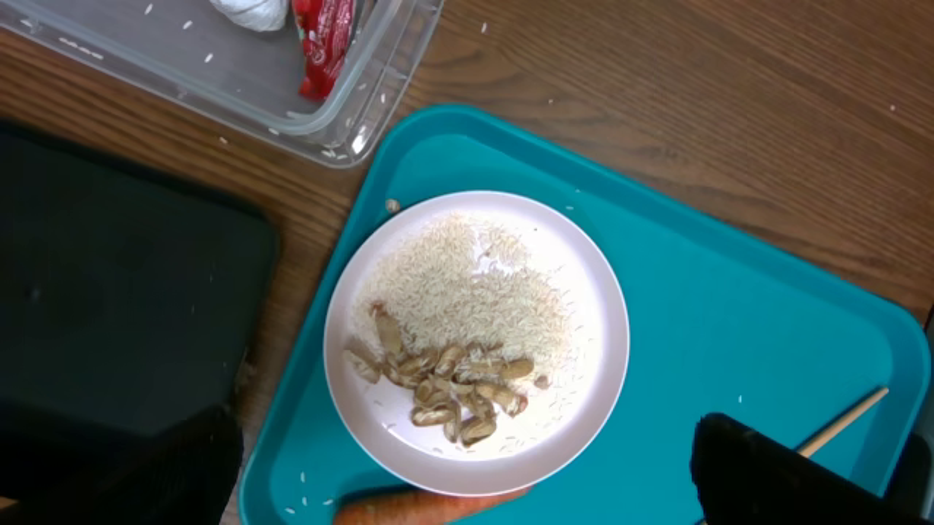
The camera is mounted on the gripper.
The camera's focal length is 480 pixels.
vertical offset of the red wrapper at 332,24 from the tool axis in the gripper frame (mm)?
The up/down offset of the red wrapper at 332,24 from the tool axis, in the gripper frame, is 77 millimeters up.
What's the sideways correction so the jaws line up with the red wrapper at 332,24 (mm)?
Probably 71 millimeters to the left.
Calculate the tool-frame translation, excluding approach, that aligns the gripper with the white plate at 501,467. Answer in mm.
You'd move 21 millimeters to the right and 176 millimeters down.
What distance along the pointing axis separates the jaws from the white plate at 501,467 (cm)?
14.2 centimeters more.
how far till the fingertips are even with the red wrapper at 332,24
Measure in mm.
207 millimeters more.
